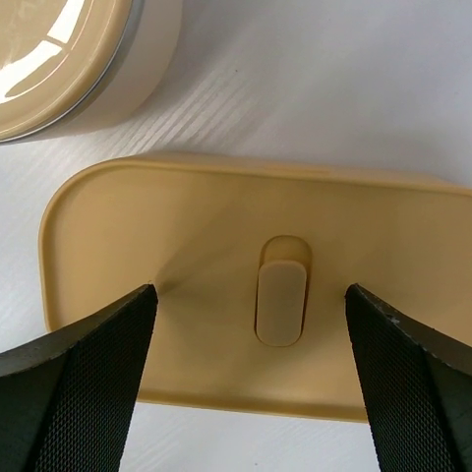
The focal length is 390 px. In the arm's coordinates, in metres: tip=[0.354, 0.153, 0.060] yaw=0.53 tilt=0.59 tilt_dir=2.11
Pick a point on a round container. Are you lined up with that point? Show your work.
Round container: pixel (37, 69)
Where the gripper would land: (247, 291)
Gap right in the image ≈ -0.059 m
Gap up in the image ≈ 0.076 m
Image right, in the arm's axes = (cos(yaw), sin(yaw)) = (cos(0.53), sin(0.53)) = (0.863, 0.506)
Image up, in the arm's axes = (-sin(yaw), cos(yaw)) = (-0.506, 0.863)
Move = gap right * image right + gap up * image up = -0.059 * (0.863, 0.506) + 0.076 * (-0.506, 0.863) = (-0.089, 0.036) m
Target = tip + move = (0.354, 0.153) + (-0.089, 0.036) = (0.265, 0.189) m
Length of the move = sqrt((-0.089)^2 + 0.036^2) = 0.096 m
Lined up (within 0.02 m)? 0.096 >= 0.02, so no
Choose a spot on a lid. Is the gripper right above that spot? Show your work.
Lid: pixel (252, 253)
Where the gripper would land: (247, 291)
Gap right in the image ≈ 0.002 m
Gap up in the image ≈ 0.016 m
Image right, in the arm's axes = (cos(yaw), sin(yaw)) = (cos(0.53), sin(0.53)) = (0.863, 0.506)
Image up, in the arm's axes = (-sin(yaw), cos(yaw)) = (-0.506, 0.863)
Move = gap right * image right + gap up * image up = 0.002 * (0.863, 0.506) + 0.016 * (-0.506, 0.863) = (-0.006, 0.015) m
Target = tip + move = (0.354, 0.153) + (-0.006, 0.015) = (0.348, 0.168) m
Length of the move = sqrt((-0.006)^2 + 0.015^2) = 0.016 m
Lined up (within 0.02 m)? 0.016 < 0.02, so yes
